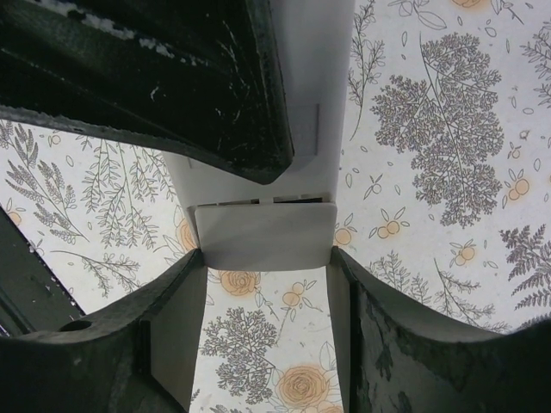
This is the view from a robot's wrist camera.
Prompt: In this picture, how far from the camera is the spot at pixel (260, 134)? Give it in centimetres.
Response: 9.2 cm

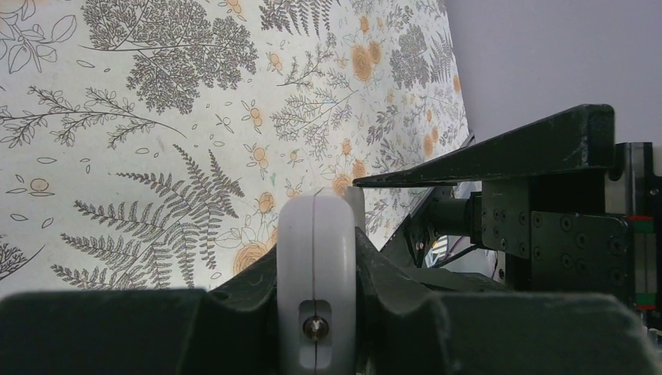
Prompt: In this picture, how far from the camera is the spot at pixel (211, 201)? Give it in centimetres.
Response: 26.5 cm

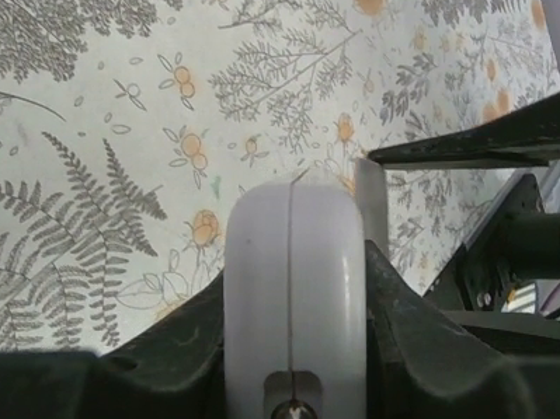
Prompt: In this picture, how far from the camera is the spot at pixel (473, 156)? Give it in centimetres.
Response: 17.6 cm

